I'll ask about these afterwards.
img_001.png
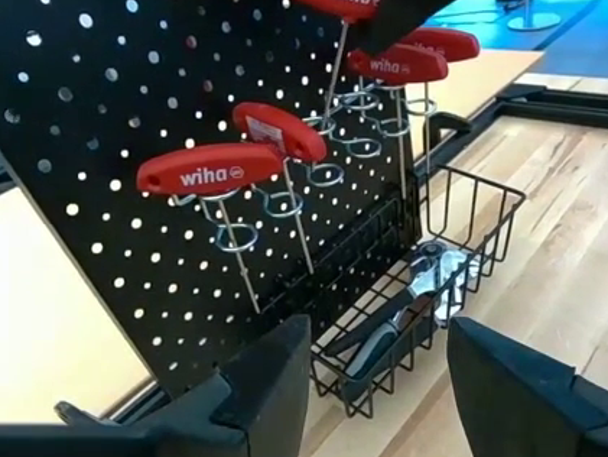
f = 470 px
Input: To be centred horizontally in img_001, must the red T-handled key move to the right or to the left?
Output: left
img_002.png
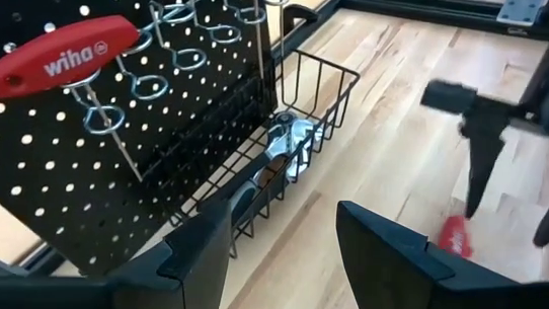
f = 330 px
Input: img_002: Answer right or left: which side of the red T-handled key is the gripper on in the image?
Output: right
